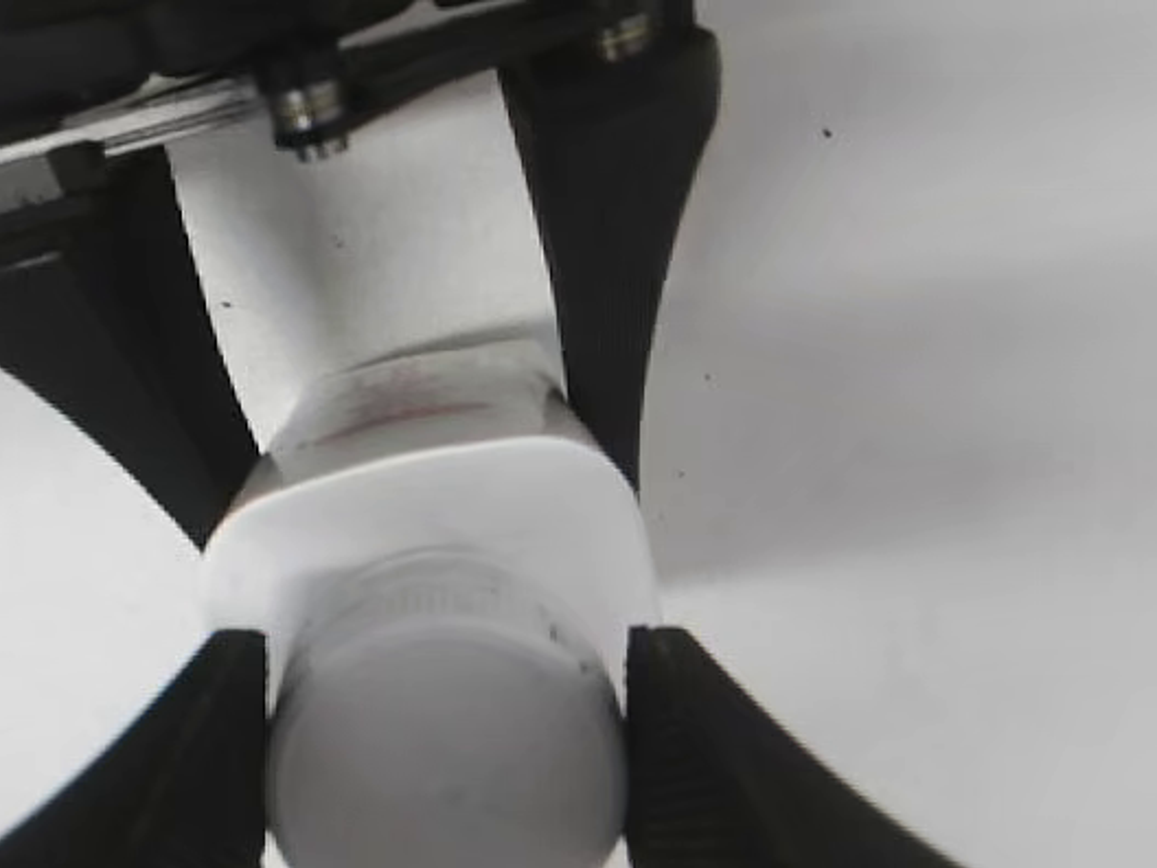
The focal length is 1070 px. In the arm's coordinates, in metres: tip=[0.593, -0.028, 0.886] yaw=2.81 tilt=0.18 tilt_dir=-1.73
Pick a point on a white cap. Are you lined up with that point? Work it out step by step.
White cap: pixel (445, 796)
Where the gripper would land: (450, 712)
Offset right in the picture: about 0.000 m
Offset up in the picture: about -0.003 m
Picture right, in the arm's axes = (cos(yaw), sin(yaw)) = (cos(2.81), sin(2.81)) = (-0.946, 0.326)
Picture up, in the arm's axes = (-sin(yaw), cos(yaw)) = (-0.326, -0.946)
Move = offset right * picture right + offset up * picture up = 0.000 * (-0.946, 0.326) + (-0.003) * (-0.326, -0.946) = (0.001, 0.003) m
New position = tip + move = (0.593, -0.028) + (0.001, 0.003) = (0.594, -0.025) m
Length of the move = sqrt(0.001^2 + 0.003^2) = 0.003 m
Lined up (within 0.02 m)? 0.003 < 0.02, so yes
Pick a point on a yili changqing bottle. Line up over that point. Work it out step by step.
Yili changqing bottle: pixel (437, 511)
Where the gripper would land: (450, 712)
Offset right in the picture: about -0.001 m
Offset up in the picture: about 0.020 m
Picture right, in the arm's axes = (cos(yaw), sin(yaw)) = (cos(2.81), sin(2.81)) = (-0.946, 0.326)
Picture up, in the arm's axes = (-sin(yaw), cos(yaw)) = (-0.326, -0.946)
Move = offset right * picture right + offset up * picture up = -0.001 * (-0.946, 0.326) + 0.020 * (-0.326, -0.946) = (-0.006, -0.019) m
New position = tip + move = (0.593, -0.028) + (-0.006, -0.019) = (0.587, -0.047) m
Length of the move = sqrt((-0.006)^2 + (-0.019)^2) = 0.01992 m
Already lined up (within 0.02 m)? 0.01992 < 0.02, so yes
